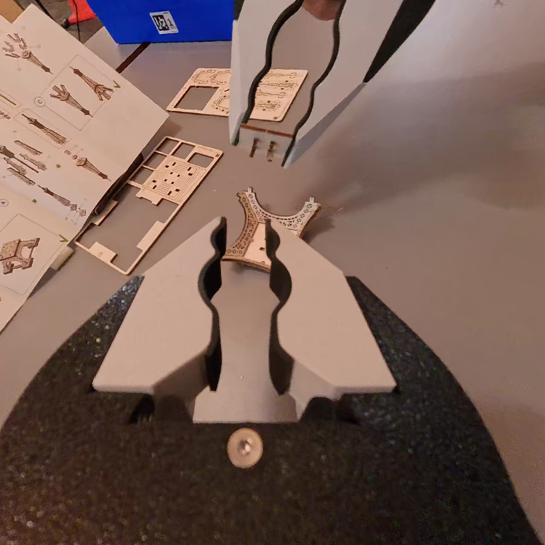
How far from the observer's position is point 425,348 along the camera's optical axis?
7.8 centimetres

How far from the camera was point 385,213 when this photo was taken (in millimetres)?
244

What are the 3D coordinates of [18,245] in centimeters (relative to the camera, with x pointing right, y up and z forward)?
(-24.8, 2.8, 25.5)

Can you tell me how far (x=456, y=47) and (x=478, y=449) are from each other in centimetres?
40.8

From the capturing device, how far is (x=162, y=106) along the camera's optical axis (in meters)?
0.363

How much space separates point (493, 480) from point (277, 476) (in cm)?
3.8

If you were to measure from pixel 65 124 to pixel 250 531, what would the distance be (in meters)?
0.368

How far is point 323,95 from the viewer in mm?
157

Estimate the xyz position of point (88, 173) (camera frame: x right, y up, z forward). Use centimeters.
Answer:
(-19.4, 10.6, 27.7)

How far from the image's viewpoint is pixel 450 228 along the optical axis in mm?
230

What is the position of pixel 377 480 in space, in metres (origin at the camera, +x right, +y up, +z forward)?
(0.016, -0.033, 0.051)

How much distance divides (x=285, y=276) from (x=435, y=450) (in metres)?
0.058

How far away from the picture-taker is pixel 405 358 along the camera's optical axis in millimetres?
75

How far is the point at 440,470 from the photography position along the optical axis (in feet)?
0.186

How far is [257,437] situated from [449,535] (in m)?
0.030

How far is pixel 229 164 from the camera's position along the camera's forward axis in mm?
298

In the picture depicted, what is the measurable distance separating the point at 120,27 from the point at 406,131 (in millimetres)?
504

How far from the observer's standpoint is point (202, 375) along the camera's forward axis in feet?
0.236
